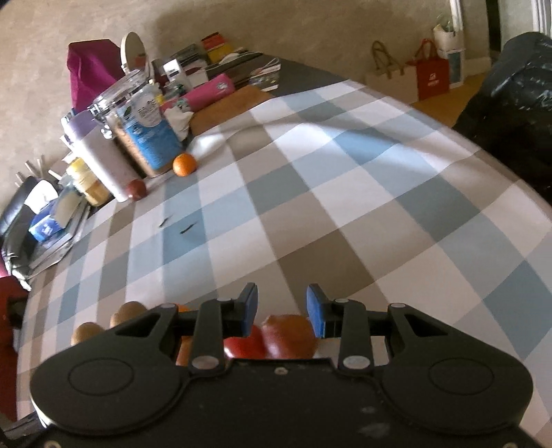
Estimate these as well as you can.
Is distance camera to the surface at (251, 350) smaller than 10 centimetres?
no
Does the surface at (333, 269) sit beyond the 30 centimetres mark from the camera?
no
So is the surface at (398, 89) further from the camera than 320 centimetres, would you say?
no
